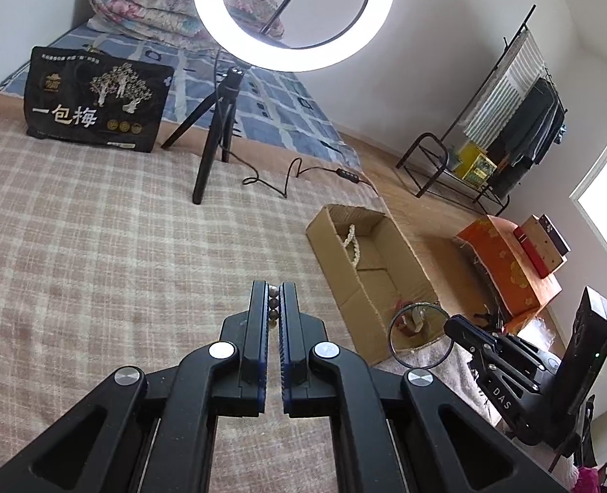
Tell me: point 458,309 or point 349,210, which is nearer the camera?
Point 349,210
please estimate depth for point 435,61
1.69 metres
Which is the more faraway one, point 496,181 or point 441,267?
Point 496,181
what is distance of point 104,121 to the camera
0.35 metres
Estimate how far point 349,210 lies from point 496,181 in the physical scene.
2.43 metres
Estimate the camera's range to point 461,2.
1.32 metres
